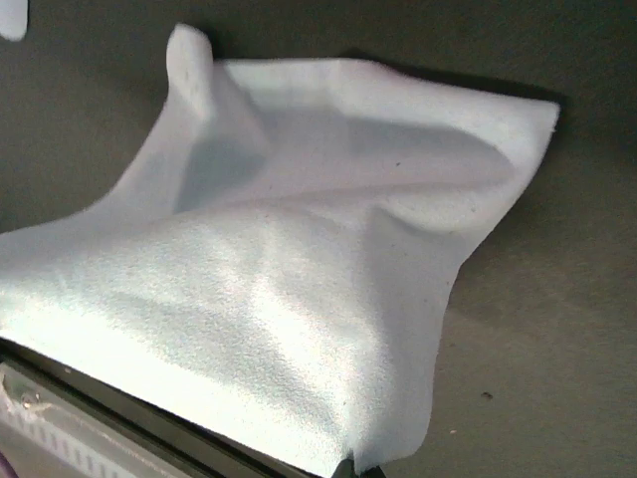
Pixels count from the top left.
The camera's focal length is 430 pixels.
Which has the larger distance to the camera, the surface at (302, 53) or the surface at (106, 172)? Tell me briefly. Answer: The surface at (106, 172) is deeper.
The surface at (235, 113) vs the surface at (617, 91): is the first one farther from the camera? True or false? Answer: True
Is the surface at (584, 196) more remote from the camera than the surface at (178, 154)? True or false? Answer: False
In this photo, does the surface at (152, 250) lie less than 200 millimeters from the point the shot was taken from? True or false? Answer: True
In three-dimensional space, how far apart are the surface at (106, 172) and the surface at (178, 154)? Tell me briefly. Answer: Close to 62 millimeters.
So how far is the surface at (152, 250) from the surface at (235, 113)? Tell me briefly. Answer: I get 51 millimeters.
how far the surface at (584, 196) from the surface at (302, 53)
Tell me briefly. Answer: Around 89 millimeters, point to point.
